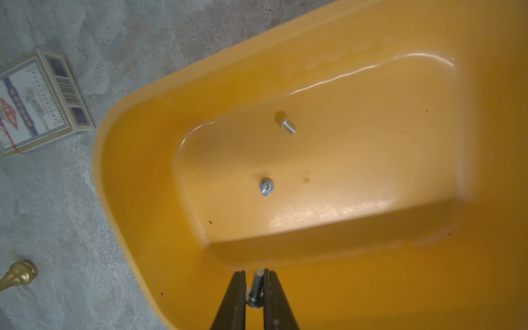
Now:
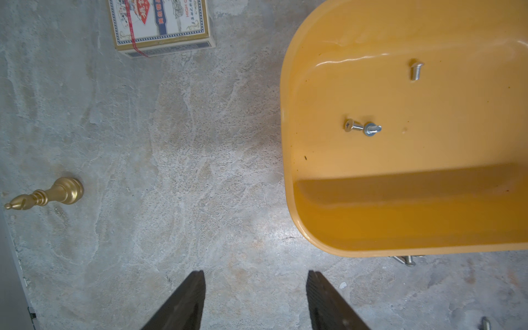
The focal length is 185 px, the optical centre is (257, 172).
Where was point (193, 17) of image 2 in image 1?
[54, 114]
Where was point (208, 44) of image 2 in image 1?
[84, 131]
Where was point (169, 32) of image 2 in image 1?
[40, 132]
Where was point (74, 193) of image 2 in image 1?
[25, 276]
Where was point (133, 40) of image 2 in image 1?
[14, 145]
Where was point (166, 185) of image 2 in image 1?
[97, 259]
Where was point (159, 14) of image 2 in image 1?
[26, 117]
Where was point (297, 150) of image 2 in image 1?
[199, 216]
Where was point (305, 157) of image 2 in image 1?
[210, 222]
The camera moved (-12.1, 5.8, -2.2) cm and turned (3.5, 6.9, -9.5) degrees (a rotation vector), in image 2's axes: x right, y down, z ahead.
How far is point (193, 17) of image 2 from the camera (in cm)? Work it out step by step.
In image 1: (54, 114)
Lens distortion: small, but non-square pixels can throw off triangulation
Estimated depth ≈ 15.6 cm
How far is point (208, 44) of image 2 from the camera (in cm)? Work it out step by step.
In image 1: (84, 131)
Lens distortion: small, but non-square pixels can throw off triangulation
Estimated depth ≈ 17.0 cm
